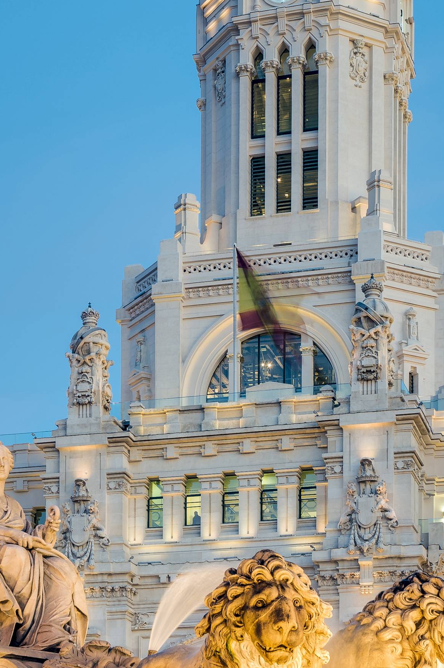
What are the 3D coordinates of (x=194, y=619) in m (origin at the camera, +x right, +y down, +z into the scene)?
(-1.09, 11.44, 73.01)

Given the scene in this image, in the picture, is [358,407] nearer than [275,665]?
No

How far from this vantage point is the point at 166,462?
7575 centimetres

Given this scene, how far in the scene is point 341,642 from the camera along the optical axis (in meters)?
14.8

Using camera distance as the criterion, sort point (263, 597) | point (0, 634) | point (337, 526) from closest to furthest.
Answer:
point (263, 597) → point (0, 634) → point (337, 526)

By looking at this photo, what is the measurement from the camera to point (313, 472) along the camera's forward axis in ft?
242

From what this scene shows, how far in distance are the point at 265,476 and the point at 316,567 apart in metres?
5.74

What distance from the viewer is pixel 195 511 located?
75.3m

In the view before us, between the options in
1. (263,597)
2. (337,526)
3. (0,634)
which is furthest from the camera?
(337,526)

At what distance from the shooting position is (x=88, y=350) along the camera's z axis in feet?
253

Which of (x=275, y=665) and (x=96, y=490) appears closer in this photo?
(x=275, y=665)

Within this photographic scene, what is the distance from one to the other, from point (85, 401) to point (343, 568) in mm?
13533

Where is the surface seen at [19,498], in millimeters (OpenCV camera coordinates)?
(-8707, 7070, 78360)

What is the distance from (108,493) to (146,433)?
3.32 meters

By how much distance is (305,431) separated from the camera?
242ft

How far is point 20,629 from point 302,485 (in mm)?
57933

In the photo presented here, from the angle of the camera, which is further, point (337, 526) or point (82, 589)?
point (337, 526)

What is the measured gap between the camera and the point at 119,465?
75184 mm

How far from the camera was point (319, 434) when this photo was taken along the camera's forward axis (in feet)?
242

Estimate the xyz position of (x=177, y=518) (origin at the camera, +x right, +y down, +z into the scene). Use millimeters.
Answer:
(-1828, 7576, 74714)

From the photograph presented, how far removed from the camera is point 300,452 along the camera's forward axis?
242ft

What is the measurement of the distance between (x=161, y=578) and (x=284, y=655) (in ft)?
197

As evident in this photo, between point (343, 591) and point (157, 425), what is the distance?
1219cm
